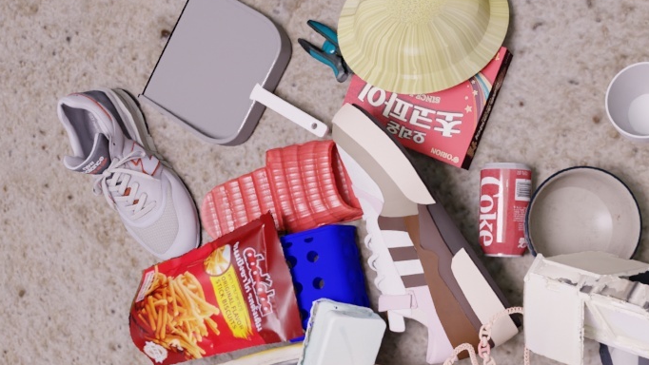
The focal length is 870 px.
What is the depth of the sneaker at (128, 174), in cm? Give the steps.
Opposite edges: (74, 92), (173, 258)
Real size parallel to the image plane ~ 22.6 cm
Size in pixels = sqrt((173 - 74)**2 + (258 - 92)**2) = 193 px
Depth = focal length * real size / size in pixels = 870 * 22.6 / 193 = 101.9 cm
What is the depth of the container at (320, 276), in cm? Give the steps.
Opposite edges: (281, 236), (305, 327)
Real size parallel to the image plane ~ 10.4 cm
Size in pixels = sqrt((305 - 281)**2 + (327 - 236)**2) = 94 px
Depth = focal length * real size / size in pixels = 870 * 10.4 / 94 = 96.3 cm
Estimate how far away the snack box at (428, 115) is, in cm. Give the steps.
Opposite edges: (351, 78), (484, 130)
Real size parallel to the image plane ~ 15.6 cm
Size in pixels = sqrt((484 - 351)**2 + (130 - 78)**2) = 143 px
Depth = focal length * real size / size in pixels = 870 * 15.6 / 143 = 94.9 cm
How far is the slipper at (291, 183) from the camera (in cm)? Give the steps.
Opposite edges: (200, 213), (352, 183)
Real size parallel to the image plane ~ 17.5 cm
Size in pixels = sqrt((352 - 200)**2 + (213 - 183)**2) = 155 px
Depth = focal length * real size / size in pixels = 870 * 17.5 / 155 = 98.2 cm
